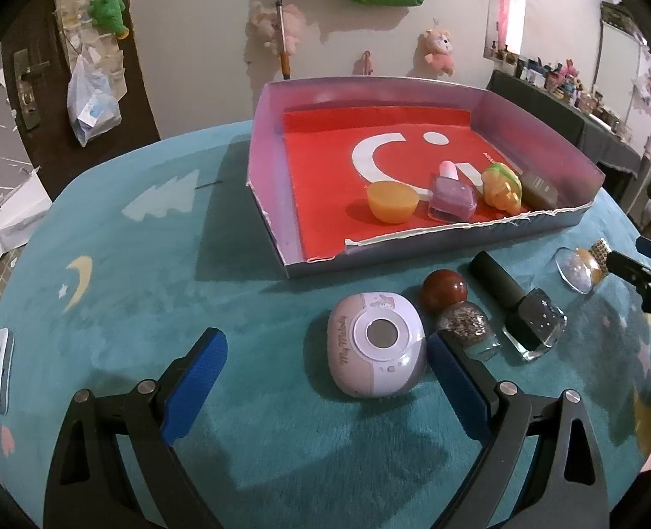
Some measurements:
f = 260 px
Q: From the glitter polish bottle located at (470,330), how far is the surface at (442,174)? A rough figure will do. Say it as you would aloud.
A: fifteen centimetres
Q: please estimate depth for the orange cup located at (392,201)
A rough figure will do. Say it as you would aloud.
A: sixteen centimetres
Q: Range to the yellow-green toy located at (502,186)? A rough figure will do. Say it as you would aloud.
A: seventeen centimetres
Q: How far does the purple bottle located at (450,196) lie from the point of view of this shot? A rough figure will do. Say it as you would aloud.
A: seventeen centimetres
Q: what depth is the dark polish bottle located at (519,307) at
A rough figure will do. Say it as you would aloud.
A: eleven centimetres
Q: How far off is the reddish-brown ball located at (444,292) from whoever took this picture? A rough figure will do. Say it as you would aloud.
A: twelve centimetres
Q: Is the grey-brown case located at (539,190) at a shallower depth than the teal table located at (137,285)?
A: nope
